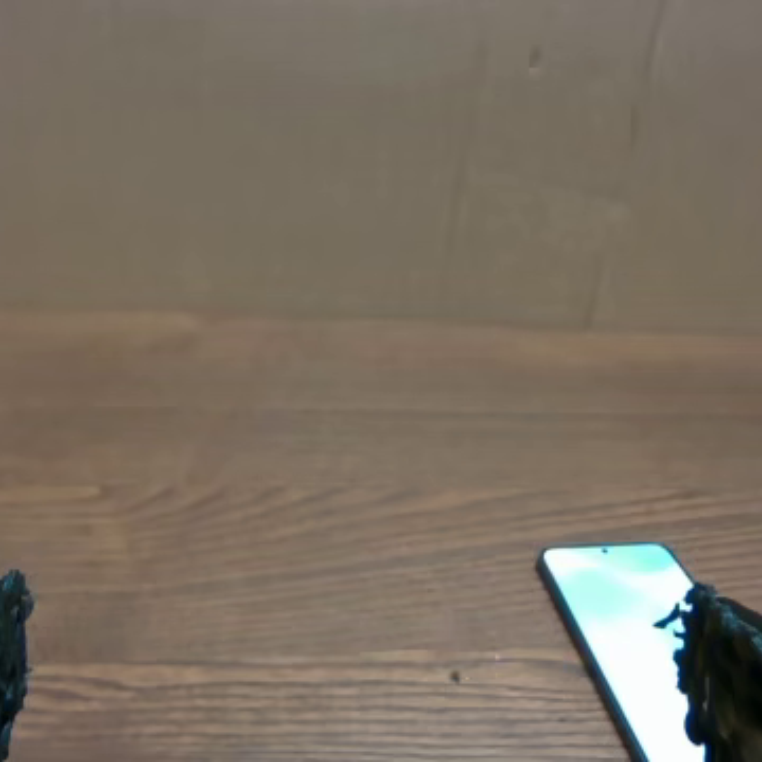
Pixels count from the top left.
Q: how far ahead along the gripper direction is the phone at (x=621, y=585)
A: 0.196 m
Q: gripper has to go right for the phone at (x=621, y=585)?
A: Yep
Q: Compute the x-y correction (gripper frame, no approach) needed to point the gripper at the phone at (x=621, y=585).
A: Right: 0.132 m, then down: 0.173 m
